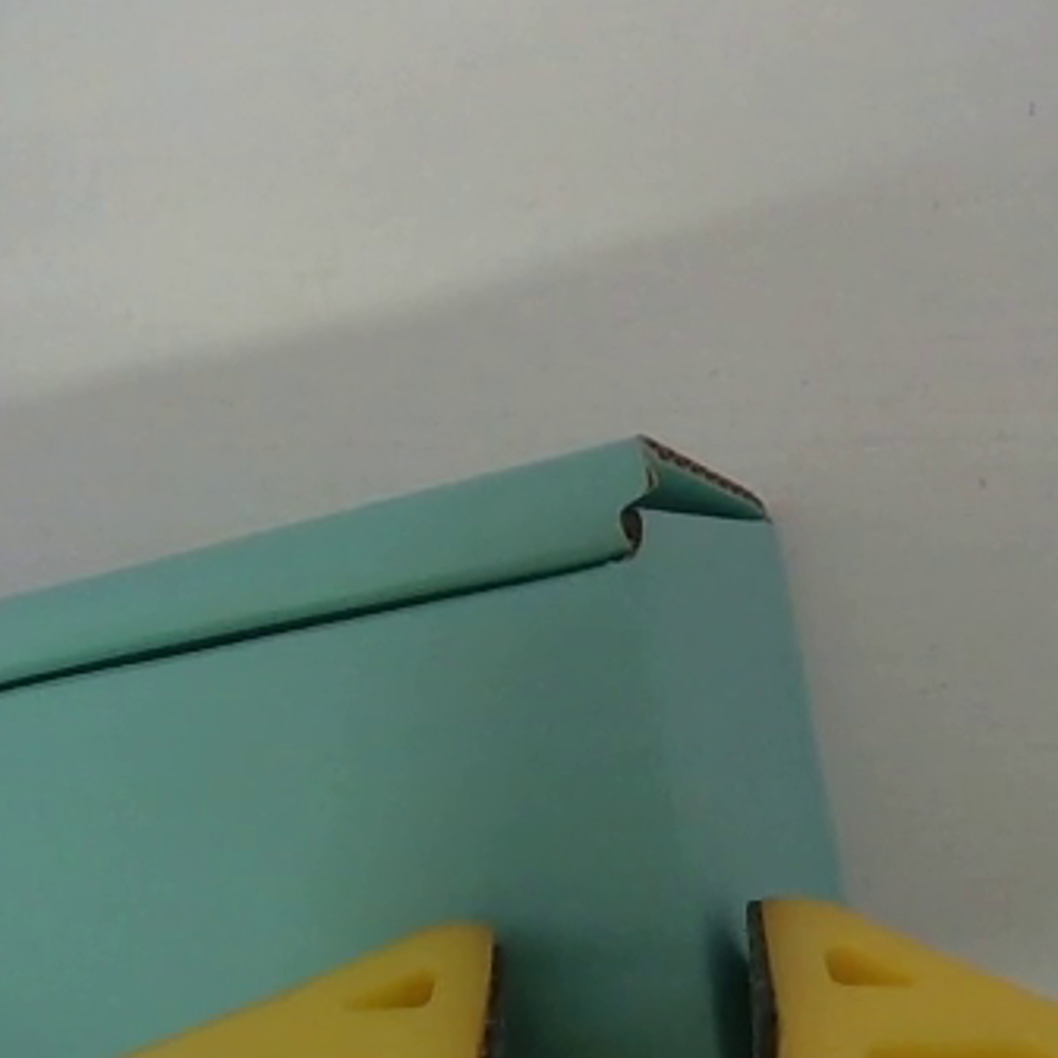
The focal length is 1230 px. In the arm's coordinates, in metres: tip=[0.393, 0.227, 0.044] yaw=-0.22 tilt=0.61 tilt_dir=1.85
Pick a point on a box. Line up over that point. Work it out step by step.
Box: at (14, 839)
Going straight down, the gripper lands at: (630, 988)
Gap right in the picture ~ -0.052 m
Gap up in the picture ~ 0.010 m
Picture right, in the arm's axes = (cos(yaw), sin(yaw)) = (cos(-0.22), sin(-0.22)) = (0.976, -0.218)
Picture up, in the arm's axes = (-sin(yaw), cos(yaw)) = (0.218, 0.976)
Move = gap right * picture right + gap up * picture up = -0.052 * (0.976, -0.218) + 0.010 * (0.218, 0.976) = (-0.049, 0.021) m
Target = tip + move = (0.393, 0.227) + (-0.049, 0.021) = (0.344, 0.248) m
Length of the move = sqrt((-0.049)**2 + 0.021**2) = 0.053 m
Lined up already (within 0.02 m)? 0.053 >= 0.02, so no
